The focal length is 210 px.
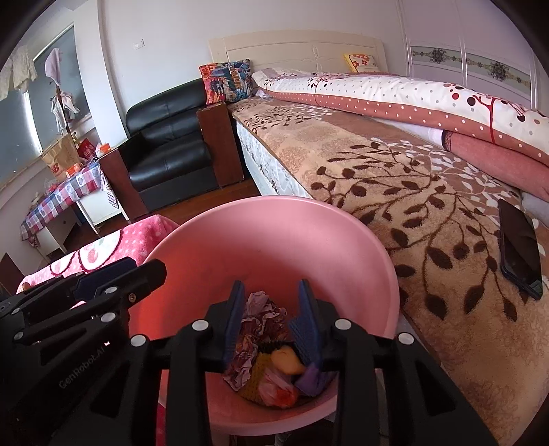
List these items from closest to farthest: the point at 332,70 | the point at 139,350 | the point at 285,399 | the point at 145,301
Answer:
the point at 139,350, the point at 145,301, the point at 285,399, the point at 332,70

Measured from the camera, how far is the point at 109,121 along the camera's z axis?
1252 millimetres

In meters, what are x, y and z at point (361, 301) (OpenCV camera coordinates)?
(0.078, 0.060, 0.167)

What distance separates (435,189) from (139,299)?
0.319 m

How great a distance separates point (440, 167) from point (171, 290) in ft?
1.318

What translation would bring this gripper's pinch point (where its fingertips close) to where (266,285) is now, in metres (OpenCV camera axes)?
(-0.011, 0.039, 0.168)

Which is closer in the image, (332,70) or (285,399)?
(285,399)

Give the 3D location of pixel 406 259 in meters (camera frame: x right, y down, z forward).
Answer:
(0.127, 0.025, 0.171)

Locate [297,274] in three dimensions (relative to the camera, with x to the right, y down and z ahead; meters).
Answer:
(0.032, 0.054, 0.269)

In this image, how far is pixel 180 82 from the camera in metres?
1.327

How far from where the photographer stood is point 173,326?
0.189m

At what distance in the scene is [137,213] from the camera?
50.14 inches

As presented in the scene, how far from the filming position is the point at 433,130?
0.938 ft

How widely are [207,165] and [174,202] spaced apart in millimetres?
342

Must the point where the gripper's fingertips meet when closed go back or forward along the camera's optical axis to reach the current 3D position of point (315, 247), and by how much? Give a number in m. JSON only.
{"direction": "forward", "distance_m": 0.099}

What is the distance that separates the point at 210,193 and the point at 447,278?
1361 millimetres

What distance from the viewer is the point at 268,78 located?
3.631ft

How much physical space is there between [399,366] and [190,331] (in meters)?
0.078

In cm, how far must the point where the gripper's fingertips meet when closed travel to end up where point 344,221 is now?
9.9

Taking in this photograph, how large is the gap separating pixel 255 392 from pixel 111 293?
0.240 metres

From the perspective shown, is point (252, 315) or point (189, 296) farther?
point (252, 315)

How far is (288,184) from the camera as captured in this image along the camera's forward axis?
495 millimetres

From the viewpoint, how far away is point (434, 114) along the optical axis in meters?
0.251

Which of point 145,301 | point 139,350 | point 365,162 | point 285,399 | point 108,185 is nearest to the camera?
point 139,350

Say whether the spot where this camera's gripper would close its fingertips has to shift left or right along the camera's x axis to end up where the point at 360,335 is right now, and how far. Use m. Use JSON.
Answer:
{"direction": "right", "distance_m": 0.032}

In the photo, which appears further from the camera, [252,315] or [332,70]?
[332,70]

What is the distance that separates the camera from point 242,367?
9.73 inches
